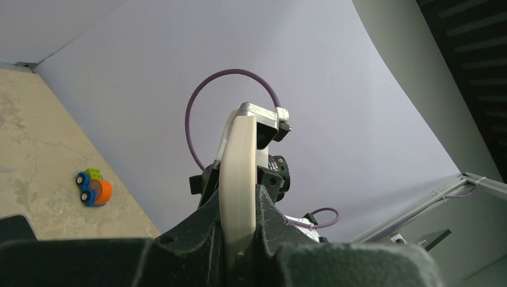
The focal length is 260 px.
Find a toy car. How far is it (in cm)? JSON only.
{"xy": [95, 188], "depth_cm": 63.3}
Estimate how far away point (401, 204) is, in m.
0.848
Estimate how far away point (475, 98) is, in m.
2.168
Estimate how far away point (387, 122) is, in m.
0.826
